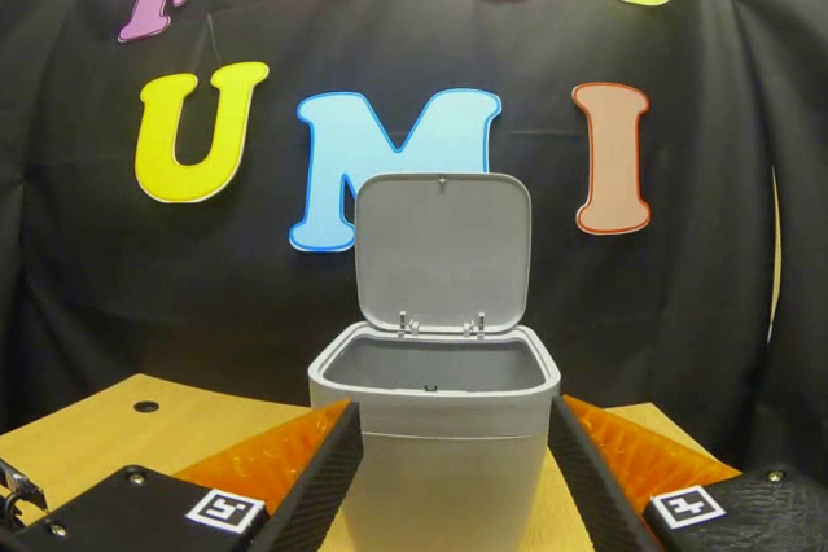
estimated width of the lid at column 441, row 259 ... 18.8 centimeters
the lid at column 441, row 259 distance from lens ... 44.1 centimeters
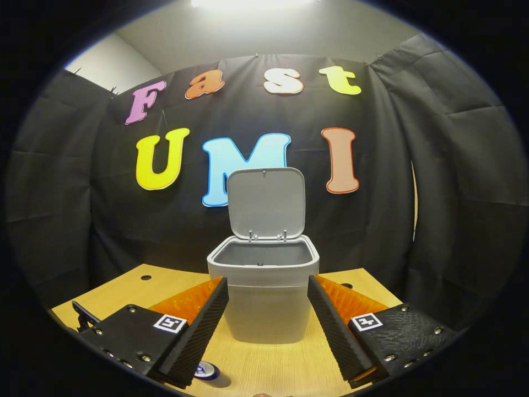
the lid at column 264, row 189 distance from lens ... 41.4 centimeters
